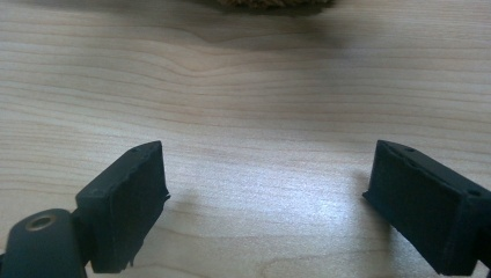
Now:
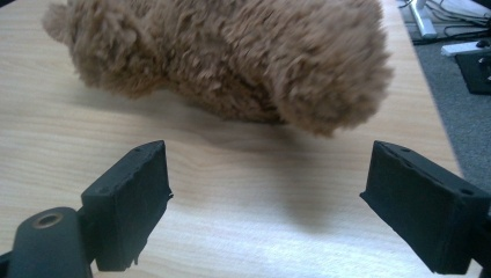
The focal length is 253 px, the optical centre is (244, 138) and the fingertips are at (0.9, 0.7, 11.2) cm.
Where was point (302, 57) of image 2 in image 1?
out of view
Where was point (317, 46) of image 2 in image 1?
out of view
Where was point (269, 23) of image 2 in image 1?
out of view
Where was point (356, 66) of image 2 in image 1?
out of view
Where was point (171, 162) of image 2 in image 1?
[152, 68]
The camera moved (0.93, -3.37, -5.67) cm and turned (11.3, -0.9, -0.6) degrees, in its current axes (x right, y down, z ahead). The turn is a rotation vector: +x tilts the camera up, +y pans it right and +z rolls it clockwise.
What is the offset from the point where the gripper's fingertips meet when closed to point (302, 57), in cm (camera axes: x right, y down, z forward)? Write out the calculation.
In image 1: out of view, so can't triangulate
Depth ≈ 14.4 cm
Right of the camera = (x − centre x) × depth ÷ focal length = (302 − 244) × 14.4 ÷ 253 = 3.3 cm
Down from the camera = (y − centre y) × depth ÷ focal length = (57 − 138) × 14.4 ÷ 253 = -4.6 cm
Offset = (right, down, depth) − fingertips = (3.3, -4.6, 14.4) − (0.9, 0.7, 11.2) = (2.4, -5.3, 3.2) cm
Between the fingers? no
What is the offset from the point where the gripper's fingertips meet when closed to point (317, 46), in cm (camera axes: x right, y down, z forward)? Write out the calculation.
In image 1: out of view, so can't triangulate
Depth ≈ 14.1 cm
Right of the camera = (x − centre x) × depth ÷ focal length = (317 − 244) × 14.1 ÷ 253 = 4.1 cm
Down from the camera = (y − centre y) × depth ÷ focal length = (46 − 138) × 14.1 ÷ 253 = -5.1 cm
Offset = (right, down, depth) − fingertips = (4.1, -5.1, 14.1) − (0.9, 0.7, 11.2) = (3.2, -5.8, 2.9) cm
Between the fingers? no
